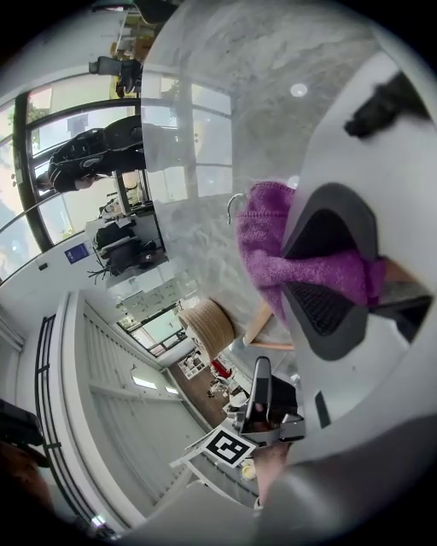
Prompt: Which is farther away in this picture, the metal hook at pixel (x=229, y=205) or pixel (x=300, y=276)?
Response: the metal hook at pixel (x=229, y=205)

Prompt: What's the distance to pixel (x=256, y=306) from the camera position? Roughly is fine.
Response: 8 inches

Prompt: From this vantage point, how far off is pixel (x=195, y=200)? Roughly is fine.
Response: 9 inches

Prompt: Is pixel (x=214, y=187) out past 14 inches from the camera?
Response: no

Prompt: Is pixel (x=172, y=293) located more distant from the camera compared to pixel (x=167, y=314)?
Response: no

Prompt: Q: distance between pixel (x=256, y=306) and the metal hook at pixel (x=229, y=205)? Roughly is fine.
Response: 7 inches

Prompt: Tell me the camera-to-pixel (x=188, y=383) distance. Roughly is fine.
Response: 178 inches

